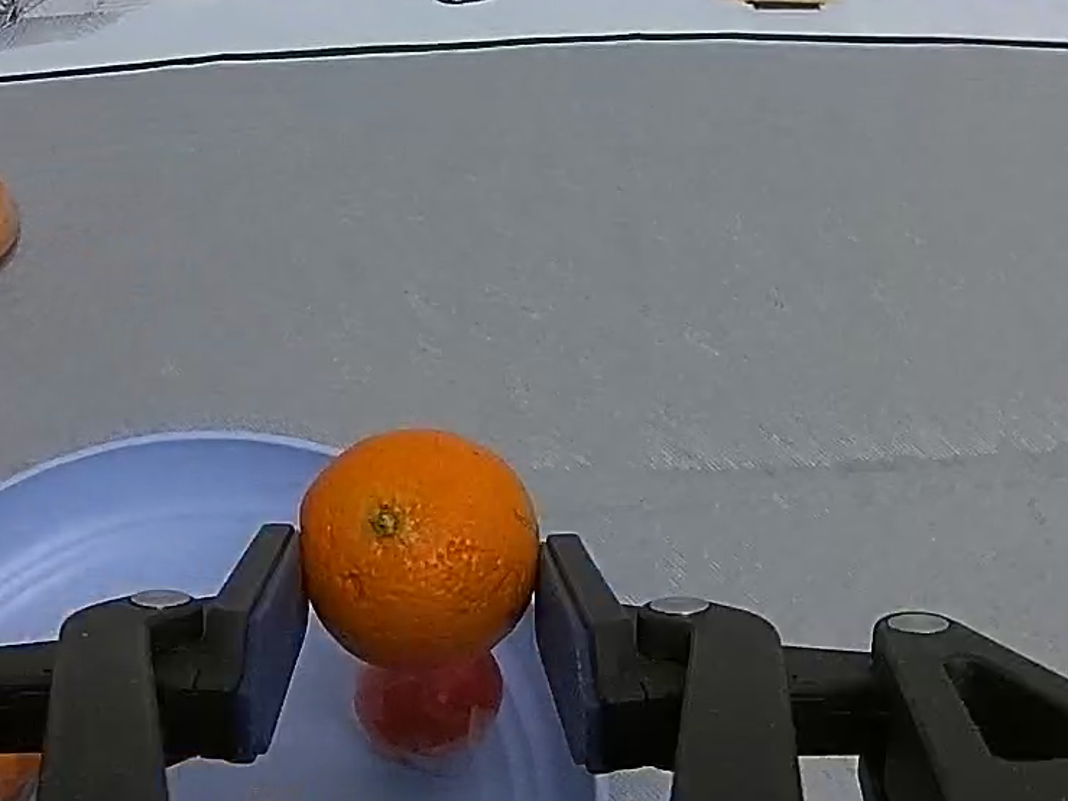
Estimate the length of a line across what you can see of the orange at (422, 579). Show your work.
Physical size ≈ 3.3 cm
Opposite edges: (412, 430), (428, 665)
Apparent size = √((428 - 412)² + (665 - 430)²) = 236 px
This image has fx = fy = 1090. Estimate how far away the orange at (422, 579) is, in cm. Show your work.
Depth = focal length · physical size / apparent size = 1090 · 3.3 / 236 = 15.2 cm
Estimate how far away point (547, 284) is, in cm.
34.0
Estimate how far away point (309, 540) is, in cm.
14.6
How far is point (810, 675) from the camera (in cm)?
9.3
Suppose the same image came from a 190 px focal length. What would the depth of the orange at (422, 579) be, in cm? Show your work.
Depth = focal length · physical size / apparent size = 190 · 3.3 / 236 = 2.7 cm
